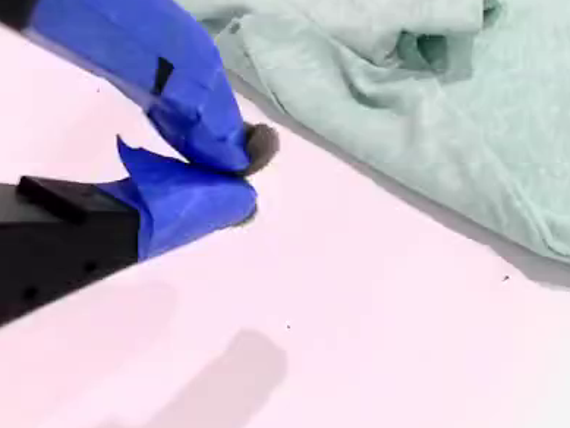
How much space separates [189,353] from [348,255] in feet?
0.178

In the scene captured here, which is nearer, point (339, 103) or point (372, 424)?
point (372, 424)

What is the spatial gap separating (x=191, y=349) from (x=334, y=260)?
4.9 centimetres

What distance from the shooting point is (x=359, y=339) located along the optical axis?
0.168 meters

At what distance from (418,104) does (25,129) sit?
15.9 cm

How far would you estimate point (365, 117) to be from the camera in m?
0.209

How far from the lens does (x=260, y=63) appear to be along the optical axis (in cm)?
21.5

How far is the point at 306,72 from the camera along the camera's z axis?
215 mm

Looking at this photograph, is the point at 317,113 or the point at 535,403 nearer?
the point at 535,403

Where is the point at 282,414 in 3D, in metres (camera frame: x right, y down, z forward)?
(-0.001, 0.054, 0.158)

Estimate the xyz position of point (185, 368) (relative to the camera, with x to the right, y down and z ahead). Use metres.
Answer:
(-0.026, 0.045, 0.172)

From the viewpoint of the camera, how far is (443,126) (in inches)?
7.81

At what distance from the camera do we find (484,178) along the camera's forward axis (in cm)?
18.4

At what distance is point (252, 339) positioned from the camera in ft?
0.570

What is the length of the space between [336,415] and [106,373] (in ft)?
0.210

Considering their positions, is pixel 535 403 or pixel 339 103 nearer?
pixel 535 403

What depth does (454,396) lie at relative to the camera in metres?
0.152

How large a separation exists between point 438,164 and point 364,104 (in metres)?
0.038

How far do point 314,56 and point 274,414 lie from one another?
128 mm

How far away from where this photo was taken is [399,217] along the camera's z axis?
0.632 feet

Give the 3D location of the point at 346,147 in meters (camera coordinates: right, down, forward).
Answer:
(0.021, -0.025, 0.209)
